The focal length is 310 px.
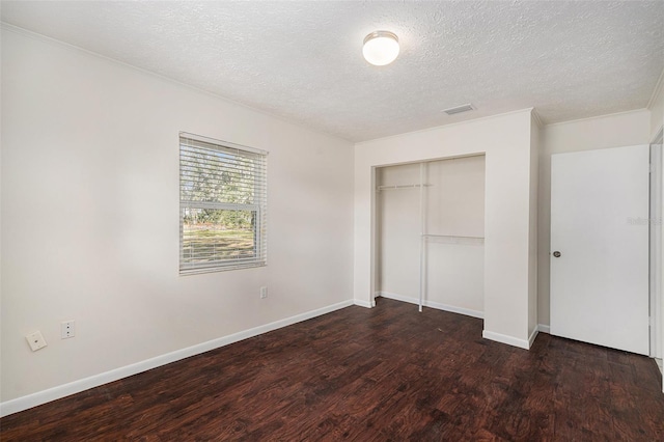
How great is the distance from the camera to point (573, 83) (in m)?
2.65

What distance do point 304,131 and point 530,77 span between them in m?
2.50

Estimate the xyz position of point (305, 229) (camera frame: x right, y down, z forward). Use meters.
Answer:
(-0.35, 0.12, 4.08)

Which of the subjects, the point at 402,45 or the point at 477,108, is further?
the point at 477,108

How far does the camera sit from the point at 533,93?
9.42 ft

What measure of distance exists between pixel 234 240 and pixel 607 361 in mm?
3901

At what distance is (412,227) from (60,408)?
14.4 ft

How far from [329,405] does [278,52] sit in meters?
2.59

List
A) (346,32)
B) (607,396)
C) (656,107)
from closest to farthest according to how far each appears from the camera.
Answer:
(346,32)
(607,396)
(656,107)

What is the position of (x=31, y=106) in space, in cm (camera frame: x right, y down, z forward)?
(-205, -78, 211)

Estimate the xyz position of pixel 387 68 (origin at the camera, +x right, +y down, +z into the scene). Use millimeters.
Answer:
(445, -1219, 2479)

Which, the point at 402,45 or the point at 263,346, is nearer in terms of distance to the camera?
the point at 402,45

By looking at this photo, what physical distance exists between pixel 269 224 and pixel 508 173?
9.01ft

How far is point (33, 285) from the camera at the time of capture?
6.99ft

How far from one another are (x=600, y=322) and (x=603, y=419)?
1636 millimetres

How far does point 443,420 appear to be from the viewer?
206 cm

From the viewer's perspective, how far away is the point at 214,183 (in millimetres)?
3160

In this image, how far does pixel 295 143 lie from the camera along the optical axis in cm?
394

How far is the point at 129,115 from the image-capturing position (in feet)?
8.39

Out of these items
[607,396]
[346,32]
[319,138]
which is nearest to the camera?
[346,32]

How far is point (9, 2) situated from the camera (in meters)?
1.81

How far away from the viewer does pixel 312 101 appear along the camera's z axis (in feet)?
10.4

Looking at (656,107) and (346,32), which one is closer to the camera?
(346,32)
